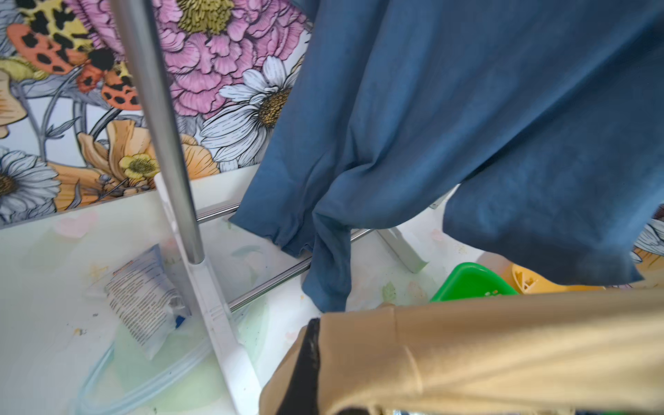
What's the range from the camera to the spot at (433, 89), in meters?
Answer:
0.27 m
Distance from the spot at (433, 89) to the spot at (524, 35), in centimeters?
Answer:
9 cm
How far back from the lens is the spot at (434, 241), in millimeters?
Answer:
568 mm
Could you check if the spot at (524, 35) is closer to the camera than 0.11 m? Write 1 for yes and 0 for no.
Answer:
0
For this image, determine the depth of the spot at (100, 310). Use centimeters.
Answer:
32 cm
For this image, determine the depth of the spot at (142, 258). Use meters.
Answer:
0.34 m
